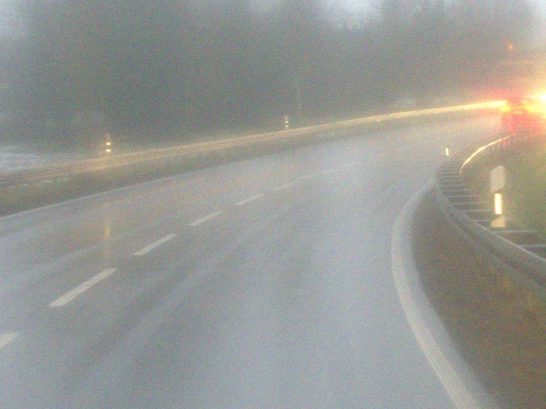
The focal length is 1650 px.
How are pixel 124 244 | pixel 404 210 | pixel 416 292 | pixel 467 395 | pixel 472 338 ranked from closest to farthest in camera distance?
pixel 467 395
pixel 472 338
pixel 404 210
pixel 416 292
pixel 124 244

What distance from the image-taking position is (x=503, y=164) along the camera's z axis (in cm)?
1493

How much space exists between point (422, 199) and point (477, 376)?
447 centimetres

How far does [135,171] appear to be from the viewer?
40.3 meters

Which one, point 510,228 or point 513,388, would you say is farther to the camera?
point 510,228

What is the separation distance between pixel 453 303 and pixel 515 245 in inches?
71.2

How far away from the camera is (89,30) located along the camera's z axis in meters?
51.0

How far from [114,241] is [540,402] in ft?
100

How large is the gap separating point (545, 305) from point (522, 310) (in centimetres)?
118

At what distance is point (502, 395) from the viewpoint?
435 inches

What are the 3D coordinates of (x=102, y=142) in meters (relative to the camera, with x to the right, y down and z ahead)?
(-4.17, -1.51, 40.39)

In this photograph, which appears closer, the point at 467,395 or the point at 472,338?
the point at 467,395

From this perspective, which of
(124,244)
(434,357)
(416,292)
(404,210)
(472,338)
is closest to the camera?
(434,357)

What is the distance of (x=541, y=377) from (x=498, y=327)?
2.83 meters

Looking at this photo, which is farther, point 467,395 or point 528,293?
point 528,293

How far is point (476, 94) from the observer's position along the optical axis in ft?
48.9

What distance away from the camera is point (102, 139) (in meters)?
40.3

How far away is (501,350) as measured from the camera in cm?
1266

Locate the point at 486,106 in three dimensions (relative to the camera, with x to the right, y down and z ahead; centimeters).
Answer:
(192, -88, 1494)

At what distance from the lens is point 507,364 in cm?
1190

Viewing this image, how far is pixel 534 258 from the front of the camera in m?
15.0

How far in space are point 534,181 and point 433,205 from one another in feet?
3.03

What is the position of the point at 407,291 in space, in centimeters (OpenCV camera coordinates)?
(145, 92, 1779)
